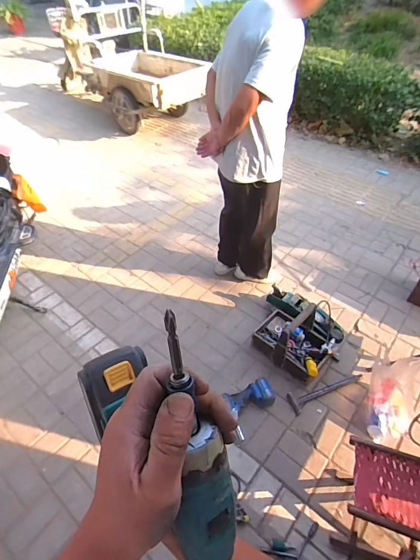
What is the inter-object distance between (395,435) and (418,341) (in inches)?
19.72

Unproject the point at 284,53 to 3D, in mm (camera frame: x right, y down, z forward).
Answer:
(246, -749, 1128)

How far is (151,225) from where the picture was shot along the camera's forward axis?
236.0 cm

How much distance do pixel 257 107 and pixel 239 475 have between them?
4.540ft

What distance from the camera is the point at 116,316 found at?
1.842 m

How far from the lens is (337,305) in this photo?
1845 millimetres

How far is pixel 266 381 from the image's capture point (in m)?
1.527

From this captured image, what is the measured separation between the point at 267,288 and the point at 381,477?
1021mm

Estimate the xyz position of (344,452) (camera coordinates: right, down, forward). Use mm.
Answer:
(530, 682, 1346)

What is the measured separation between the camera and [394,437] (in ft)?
4.511

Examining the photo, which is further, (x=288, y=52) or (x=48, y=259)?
(x=48, y=259)

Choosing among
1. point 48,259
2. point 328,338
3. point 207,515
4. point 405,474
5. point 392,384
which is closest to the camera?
point 207,515

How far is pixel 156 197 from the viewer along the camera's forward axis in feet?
8.531

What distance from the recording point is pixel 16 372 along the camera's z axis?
5.257ft

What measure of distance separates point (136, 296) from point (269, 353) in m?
0.819

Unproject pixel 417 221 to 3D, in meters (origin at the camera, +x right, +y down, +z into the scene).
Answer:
(1.366, -0.387, 2.242)

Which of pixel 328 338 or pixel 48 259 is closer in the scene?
pixel 328 338

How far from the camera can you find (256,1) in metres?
1.123

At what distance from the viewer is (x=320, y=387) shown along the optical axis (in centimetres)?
154.7

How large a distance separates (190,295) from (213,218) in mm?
672

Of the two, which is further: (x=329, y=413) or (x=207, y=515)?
(x=329, y=413)

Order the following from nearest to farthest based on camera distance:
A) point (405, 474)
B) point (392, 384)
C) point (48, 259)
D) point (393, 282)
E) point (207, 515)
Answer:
point (207, 515) < point (405, 474) < point (392, 384) < point (393, 282) < point (48, 259)

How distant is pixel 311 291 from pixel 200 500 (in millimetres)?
1782
